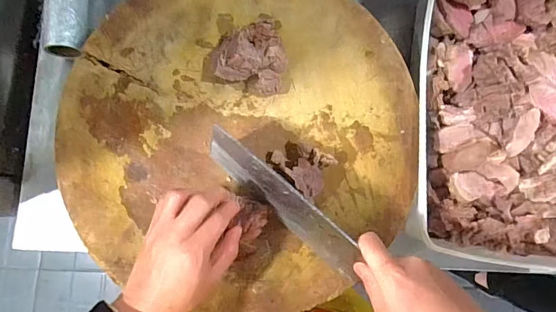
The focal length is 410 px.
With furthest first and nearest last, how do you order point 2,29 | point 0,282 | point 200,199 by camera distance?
point 0,282
point 2,29
point 200,199

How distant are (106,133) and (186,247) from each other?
19.0 centimetres

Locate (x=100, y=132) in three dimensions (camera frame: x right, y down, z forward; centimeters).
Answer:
(-20.2, -2.7, 46.2)

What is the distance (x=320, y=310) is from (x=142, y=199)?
0.874 ft

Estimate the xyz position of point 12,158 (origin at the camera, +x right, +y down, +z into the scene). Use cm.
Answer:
(-36.7, 0.4, 56.2)

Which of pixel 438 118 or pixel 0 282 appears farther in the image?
pixel 0 282

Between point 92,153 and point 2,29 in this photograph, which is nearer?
point 92,153

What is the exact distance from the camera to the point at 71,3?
53.7cm

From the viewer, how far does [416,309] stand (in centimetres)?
32.8

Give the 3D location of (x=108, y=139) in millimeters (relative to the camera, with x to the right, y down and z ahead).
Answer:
(-193, -19, 462)

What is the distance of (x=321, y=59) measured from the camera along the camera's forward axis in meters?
0.484

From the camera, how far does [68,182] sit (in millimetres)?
453

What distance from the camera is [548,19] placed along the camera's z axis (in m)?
0.484

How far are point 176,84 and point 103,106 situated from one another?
0.086 m

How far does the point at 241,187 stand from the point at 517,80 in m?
0.334

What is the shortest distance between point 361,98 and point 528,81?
0.188 metres

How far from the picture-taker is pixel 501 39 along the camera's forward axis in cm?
50.4

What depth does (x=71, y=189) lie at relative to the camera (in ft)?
1.482

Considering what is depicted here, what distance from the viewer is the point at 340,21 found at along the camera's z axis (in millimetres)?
488

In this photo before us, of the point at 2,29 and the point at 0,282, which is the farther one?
the point at 0,282

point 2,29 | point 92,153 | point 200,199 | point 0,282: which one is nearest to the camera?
point 200,199

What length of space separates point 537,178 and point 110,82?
1.690ft

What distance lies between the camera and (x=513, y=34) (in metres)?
0.502
